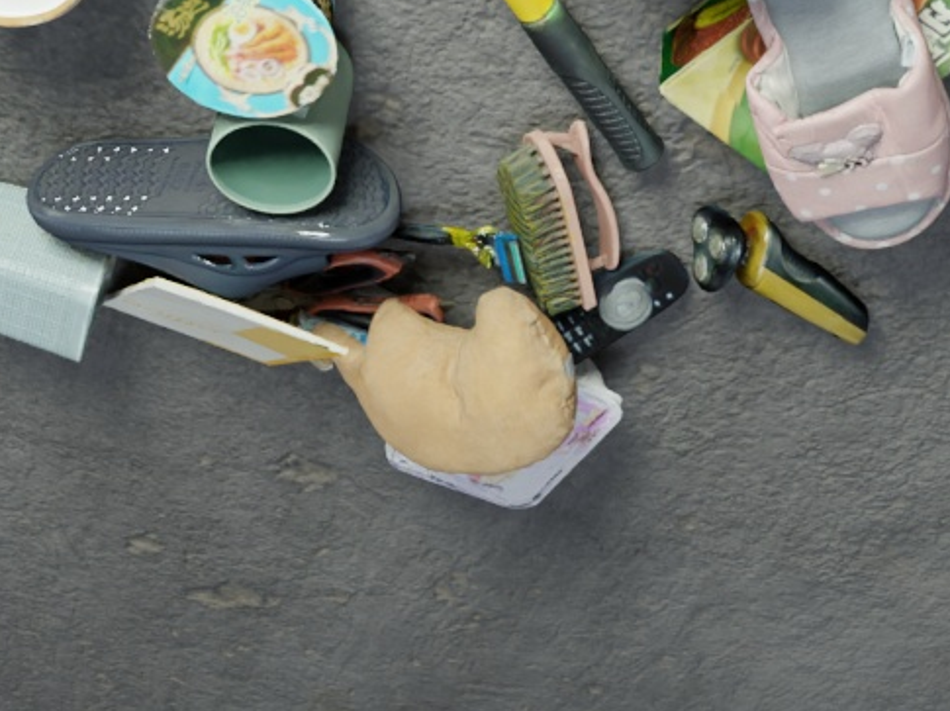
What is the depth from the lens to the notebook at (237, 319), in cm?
131.8
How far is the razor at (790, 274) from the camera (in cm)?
127.6
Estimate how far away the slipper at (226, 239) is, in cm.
123.8
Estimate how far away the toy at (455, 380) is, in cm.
129.9
